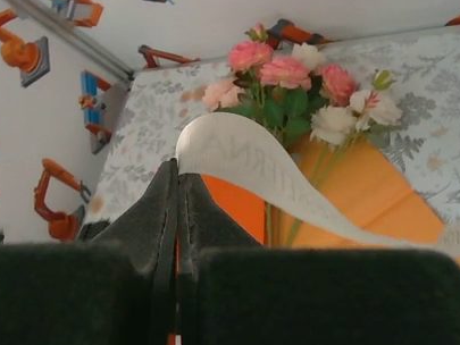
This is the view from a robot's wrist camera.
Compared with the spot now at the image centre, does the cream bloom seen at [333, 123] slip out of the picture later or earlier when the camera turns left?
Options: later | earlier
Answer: earlier
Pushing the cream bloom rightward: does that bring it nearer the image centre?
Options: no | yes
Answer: no
